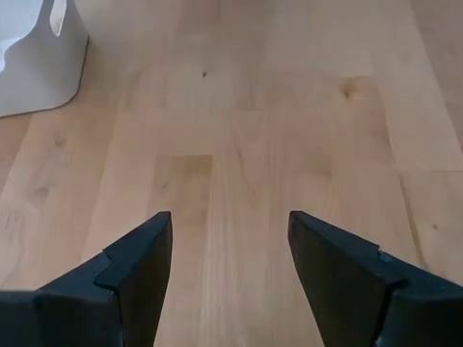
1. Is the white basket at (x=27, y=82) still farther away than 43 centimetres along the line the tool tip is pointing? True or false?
False.
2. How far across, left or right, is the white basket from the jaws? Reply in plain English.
From here, 17.0 centimetres left.
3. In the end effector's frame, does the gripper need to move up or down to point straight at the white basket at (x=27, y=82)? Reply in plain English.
Move up.
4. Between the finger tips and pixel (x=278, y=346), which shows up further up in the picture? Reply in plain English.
The finger tips are further up in the picture.
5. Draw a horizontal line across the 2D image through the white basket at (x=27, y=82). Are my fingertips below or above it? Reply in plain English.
In the 2D image, the fingertips are below the white basket at (x=27, y=82).
